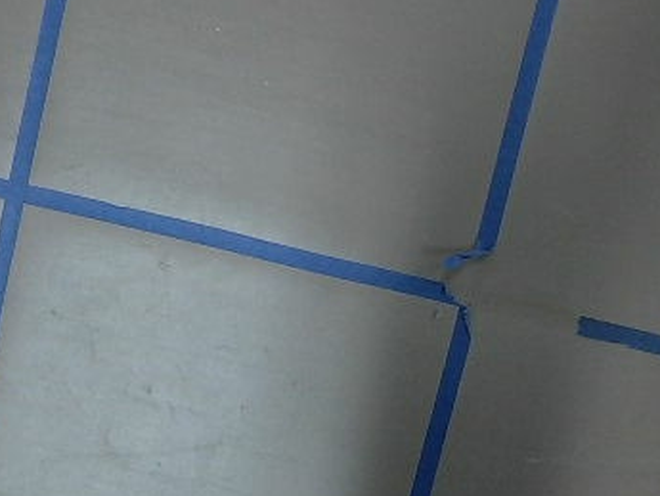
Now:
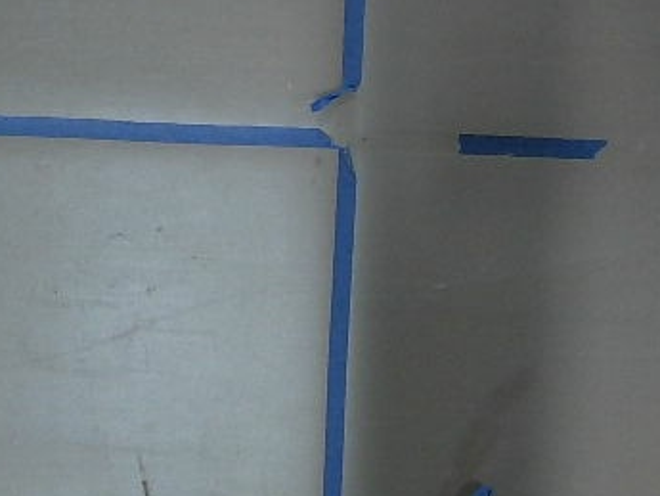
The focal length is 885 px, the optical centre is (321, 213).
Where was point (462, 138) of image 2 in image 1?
[582, 320]
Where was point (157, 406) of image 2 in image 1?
out of view
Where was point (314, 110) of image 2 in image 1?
[443, 264]
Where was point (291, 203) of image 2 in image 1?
[402, 350]
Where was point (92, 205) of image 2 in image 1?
[205, 313]
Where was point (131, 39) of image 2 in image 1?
[279, 161]
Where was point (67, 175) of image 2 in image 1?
[187, 279]
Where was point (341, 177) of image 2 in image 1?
[456, 334]
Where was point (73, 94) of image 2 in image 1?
[211, 202]
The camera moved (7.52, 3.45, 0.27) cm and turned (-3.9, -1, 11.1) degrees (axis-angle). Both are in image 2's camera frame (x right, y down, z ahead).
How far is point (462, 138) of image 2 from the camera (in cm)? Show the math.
Match in image 1: (582, 320)
Lens distortion: small
Corrected for the turn = (582, 320) rotated by (3.9, 1, -11.1) degrees = (608, 206)
Parallax in x = 608 - 462 = 146 px
Pixels from centre = 608 - 321 = 287 px
Depth = (focal length × move right - pixels from centre × move ahead) / parallax = (885 × 7.52 - 287 × 0.27) / 146 = (6655.2 - 77.49) / 146 = 6577.71 / 146 = 45.1 cm
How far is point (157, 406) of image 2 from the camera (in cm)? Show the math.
Match in image 1: out of view, so can't triangulate
Depth ≈ 47.8 cm
